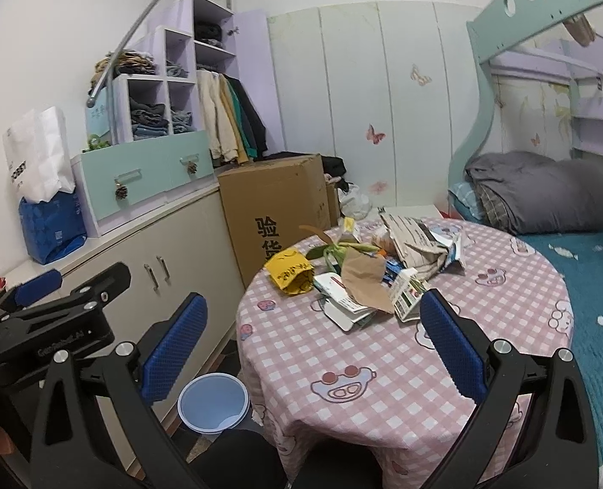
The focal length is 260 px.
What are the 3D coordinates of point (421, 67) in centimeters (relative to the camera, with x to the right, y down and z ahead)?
(75.7, -111.3, 125.7)

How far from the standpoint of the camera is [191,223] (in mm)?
1046

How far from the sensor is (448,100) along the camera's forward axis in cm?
130.3

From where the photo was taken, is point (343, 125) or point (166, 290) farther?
point (343, 125)

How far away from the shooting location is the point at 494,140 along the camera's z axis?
129.9cm

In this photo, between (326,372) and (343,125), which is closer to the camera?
(326,372)

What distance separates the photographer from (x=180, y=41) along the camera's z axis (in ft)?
3.28

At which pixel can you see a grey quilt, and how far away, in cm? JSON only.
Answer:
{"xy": [538, 190], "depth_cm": 82.4}

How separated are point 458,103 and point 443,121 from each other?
0.571 feet

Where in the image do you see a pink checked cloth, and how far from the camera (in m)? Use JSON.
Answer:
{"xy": [355, 365], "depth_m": 0.271}

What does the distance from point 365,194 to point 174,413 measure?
168.4cm

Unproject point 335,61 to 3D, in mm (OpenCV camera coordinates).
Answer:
(211, -1177, 1392)

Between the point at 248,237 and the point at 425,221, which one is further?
the point at 248,237

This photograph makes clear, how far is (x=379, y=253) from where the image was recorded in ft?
1.46

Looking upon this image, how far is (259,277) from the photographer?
0.49 meters

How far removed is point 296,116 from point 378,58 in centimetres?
68.7

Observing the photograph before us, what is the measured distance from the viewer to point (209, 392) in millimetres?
801

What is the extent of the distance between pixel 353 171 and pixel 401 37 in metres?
1.00

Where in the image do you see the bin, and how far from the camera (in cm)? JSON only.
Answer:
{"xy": [212, 401], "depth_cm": 81.5}

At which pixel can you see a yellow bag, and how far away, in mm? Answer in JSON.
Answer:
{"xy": [289, 273], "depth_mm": 413}

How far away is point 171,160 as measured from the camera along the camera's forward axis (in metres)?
1.02
